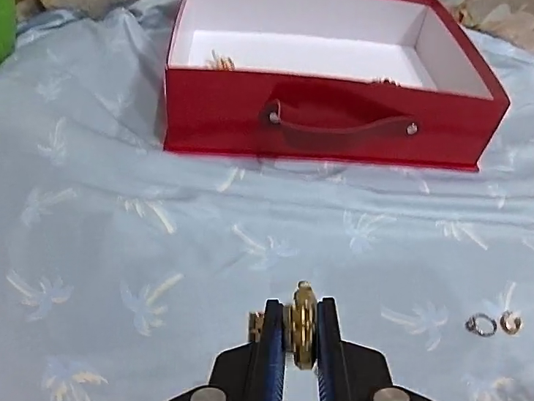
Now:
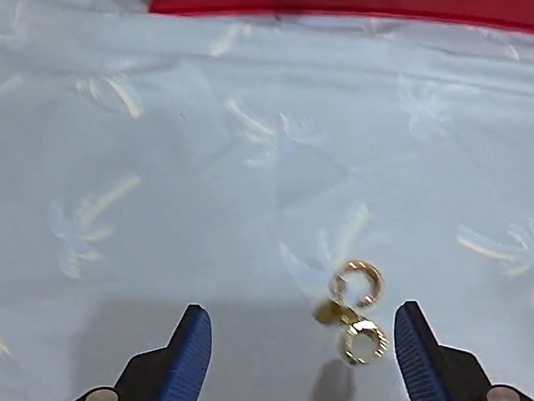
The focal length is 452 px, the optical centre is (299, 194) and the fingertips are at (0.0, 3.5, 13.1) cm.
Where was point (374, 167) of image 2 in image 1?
[329, 270]
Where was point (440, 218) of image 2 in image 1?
[369, 301]
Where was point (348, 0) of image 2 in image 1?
[309, 150]
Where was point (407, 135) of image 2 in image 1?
[348, 251]
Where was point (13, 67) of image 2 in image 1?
[64, 180]
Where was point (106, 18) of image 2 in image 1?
[137, 153]
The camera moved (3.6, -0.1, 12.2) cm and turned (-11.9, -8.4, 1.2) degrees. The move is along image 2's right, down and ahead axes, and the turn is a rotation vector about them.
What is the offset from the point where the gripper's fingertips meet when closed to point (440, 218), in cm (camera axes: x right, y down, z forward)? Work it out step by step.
In image 1: (369, 301)
Lens distortion: too large to triangulate
Depth by eye ≈ 18.6 cm
Right of the camera ≈ 6.0 cm
Down from the camera ≈ 1.0 cm
Offset = (right, down, depth) − fingertips = (6.0, 1.0, 18.6) − (0.0, 3.5, 13.1) = (6.0, -2.5, 5.5) cm
Would closing now pinch that exact spot? no
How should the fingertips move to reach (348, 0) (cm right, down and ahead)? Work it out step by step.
In image 1: (309, 150)
Lens distortion: too large to triangulate
Depth by eye ≈ 27.5 cm
Right of the camera ≈ 3.2 cm
Down from the camera ≈ -12.7 cm
Offset = (right, down, depth) − fingertips = (3.2, -12.7, 27.5) − (0.0, 3.5, 13.1) = (3.2, -16.2, 14.4) cm
Would closing now pinch that exact spot? no
